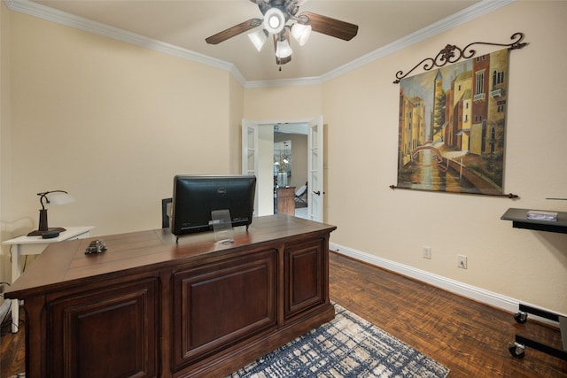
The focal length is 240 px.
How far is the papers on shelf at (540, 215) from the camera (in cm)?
173.2
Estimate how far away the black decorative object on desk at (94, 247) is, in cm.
135.4
